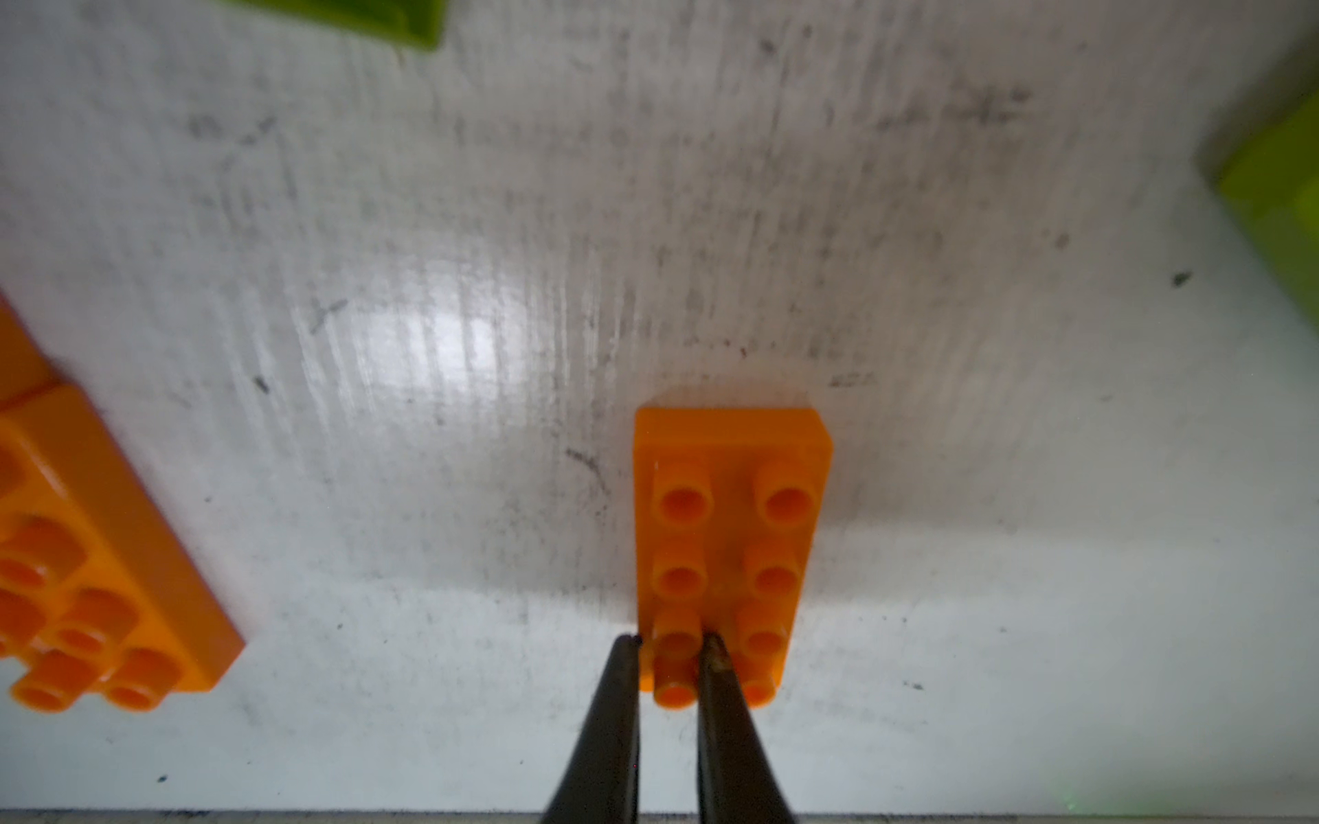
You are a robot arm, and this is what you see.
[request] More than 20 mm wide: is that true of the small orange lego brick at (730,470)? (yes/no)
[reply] yes
